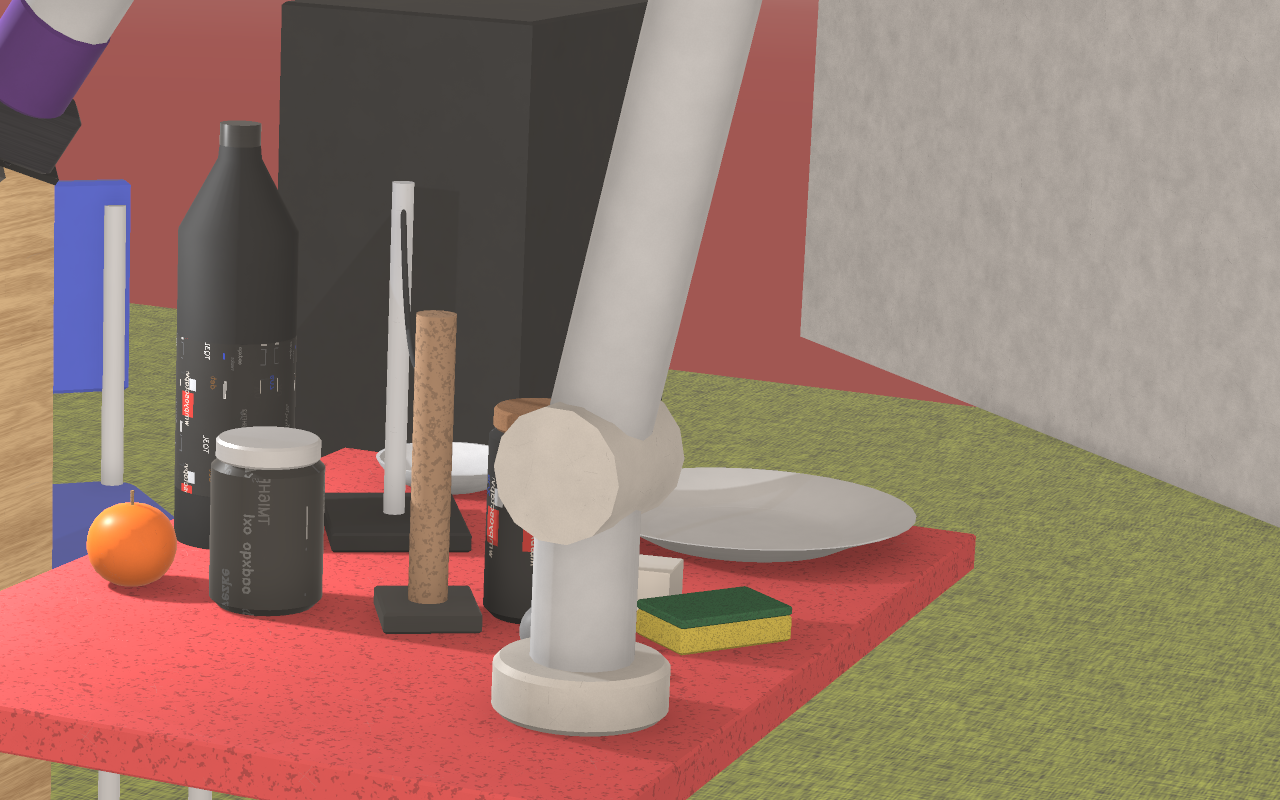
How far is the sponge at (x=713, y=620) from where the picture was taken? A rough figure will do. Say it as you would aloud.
Two hundred sixteen centimetres.
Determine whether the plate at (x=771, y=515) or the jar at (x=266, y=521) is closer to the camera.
The jar.
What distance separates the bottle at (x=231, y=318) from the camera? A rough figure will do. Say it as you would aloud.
Two hundred thirty-three centimetres.
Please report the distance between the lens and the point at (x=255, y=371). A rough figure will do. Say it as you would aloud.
Two hundred thirty-four centimetres.
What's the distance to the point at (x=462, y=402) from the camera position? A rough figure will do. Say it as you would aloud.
Three hundred eighty-seven centimetres.
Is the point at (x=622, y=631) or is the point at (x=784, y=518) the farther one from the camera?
The point at (x=784, y=518).
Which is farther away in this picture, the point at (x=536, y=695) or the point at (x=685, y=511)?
The point at (x=685, y=511).
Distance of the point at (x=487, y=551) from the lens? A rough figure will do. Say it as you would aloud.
Two hundred twenty-one centimetres.
